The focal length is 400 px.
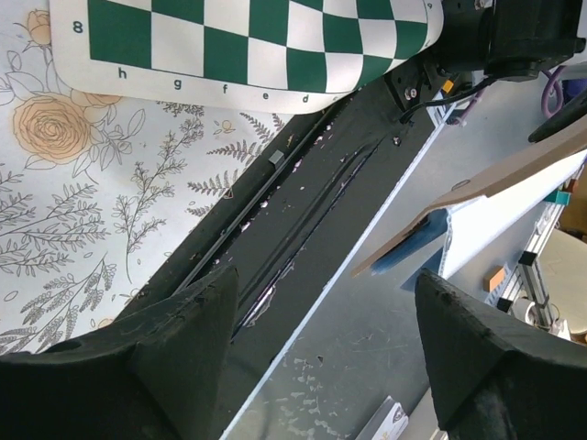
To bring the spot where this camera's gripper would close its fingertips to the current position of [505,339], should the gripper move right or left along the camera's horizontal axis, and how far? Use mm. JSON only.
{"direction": "right", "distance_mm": 31}

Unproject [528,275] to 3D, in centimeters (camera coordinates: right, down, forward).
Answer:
(45.7, 10.8, 72.2)

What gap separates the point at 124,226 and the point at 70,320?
0.236 feet

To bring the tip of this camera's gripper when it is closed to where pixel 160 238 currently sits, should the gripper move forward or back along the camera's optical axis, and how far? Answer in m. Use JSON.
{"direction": "forward", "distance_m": 0.158}

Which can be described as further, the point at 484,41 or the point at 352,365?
the point at 352,365

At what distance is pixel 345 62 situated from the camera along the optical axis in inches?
14.05

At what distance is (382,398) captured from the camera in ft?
1.699

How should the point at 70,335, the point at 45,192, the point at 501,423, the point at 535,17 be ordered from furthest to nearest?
the point at 535,17 > the point at 70,335 > the point at 45,192 > the point at 501,423

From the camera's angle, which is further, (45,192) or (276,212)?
(276,212)

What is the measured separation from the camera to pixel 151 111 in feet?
0.941

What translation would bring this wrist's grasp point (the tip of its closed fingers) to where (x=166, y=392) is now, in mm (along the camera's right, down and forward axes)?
(-39, 17, -63)

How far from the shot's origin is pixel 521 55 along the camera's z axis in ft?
1.130

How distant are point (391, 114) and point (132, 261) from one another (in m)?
0.298

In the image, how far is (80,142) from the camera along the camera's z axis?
26.5cm

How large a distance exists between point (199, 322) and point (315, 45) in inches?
12.24

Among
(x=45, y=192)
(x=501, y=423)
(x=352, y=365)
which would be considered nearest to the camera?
(x=501, y=423)

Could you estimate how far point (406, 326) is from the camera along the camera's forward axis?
20.48 inches

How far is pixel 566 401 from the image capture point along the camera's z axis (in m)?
0.049

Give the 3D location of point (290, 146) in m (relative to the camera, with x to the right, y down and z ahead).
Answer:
(-0.002, -0.068, 0.366)

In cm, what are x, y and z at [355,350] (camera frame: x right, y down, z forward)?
(7.5, 15.6, 46.5)

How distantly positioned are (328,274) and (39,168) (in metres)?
0.265

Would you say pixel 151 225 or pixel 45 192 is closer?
pixel 45 192

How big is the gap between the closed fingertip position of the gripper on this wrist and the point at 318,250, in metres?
0.251

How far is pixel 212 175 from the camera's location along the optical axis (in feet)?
1.055

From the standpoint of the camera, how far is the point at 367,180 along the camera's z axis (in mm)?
423

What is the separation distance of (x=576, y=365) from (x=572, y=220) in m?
3.559

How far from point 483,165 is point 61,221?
1.757ft
